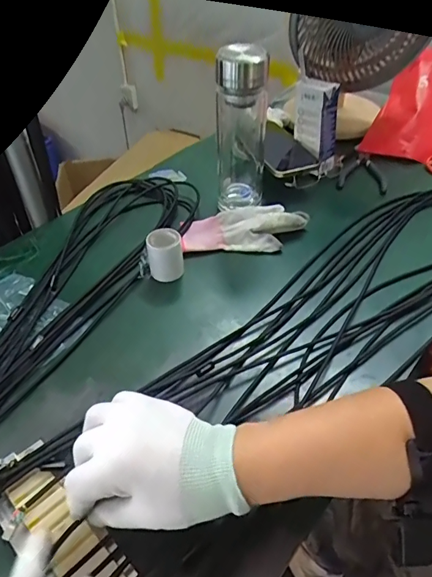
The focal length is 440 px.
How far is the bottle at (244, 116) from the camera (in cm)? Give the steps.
Edges: (241, 43), (241, 207)
True span ~ 21.9 cm
Apparent span = 207 - 43 = 164 px
Depth = focal length * true span / apparent span = 440 * 21.9 / 164 = 58.8 cm
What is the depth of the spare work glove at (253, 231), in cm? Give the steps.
Edges: (188, 228), (304, 228)
True span ~ 15.8 cm
Apparent span = 304 - 188 = 116 px
Depth = focal length * true span / apparent span = 440 * 15.8 / 116 = 59.9 cm
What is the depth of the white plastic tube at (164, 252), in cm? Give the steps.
Edges: (162, 228), (168, 282)
True span ~ 6.6 cm
Apparent span = sqrt((168 - 162)**2 + (282 - 228)**2) = 54 px
Depth = focal length * true span / apparent span = 440 * 6.6 / 54 = 53.8 cm
